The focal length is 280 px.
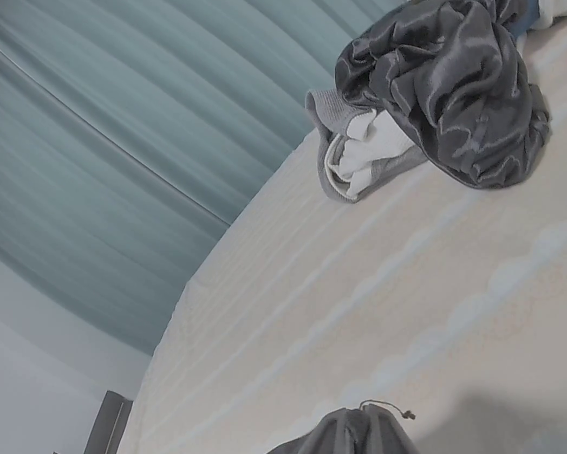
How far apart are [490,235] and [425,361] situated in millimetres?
84

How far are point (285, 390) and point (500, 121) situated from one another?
261mm

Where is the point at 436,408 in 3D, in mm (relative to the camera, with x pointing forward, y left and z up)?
(103, -70, -86)

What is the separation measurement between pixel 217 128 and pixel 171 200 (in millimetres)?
499

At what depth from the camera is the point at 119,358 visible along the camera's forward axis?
2.139 metres

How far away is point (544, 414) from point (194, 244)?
1.834 metres

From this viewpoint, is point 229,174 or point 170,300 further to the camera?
point 170,300

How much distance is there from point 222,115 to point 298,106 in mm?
388

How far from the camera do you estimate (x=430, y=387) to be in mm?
112

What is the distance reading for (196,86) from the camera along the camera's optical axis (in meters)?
1.376

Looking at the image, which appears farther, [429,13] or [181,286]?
[181,286]

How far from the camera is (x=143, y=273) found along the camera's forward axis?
190.2 cm

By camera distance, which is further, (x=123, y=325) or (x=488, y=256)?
(x=123, y=325)

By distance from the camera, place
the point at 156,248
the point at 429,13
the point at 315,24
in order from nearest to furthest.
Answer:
the point at 429,13
the point at 315,24
the point at 156,248

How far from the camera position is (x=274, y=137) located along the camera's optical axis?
57.37 inches

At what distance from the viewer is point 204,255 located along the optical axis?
180.2cm

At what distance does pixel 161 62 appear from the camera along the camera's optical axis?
1321 millimetres

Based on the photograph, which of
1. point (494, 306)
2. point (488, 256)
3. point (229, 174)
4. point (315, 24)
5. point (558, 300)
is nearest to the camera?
point (558, 300)

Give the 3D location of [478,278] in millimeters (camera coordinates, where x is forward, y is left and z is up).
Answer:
(127, -106, -26)

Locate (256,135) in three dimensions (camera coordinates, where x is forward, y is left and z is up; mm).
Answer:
(1463, 146, 472)

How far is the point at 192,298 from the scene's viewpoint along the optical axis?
105.0 cm

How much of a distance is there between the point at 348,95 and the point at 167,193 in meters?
1.547

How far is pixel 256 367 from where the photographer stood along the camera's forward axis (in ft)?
0.937
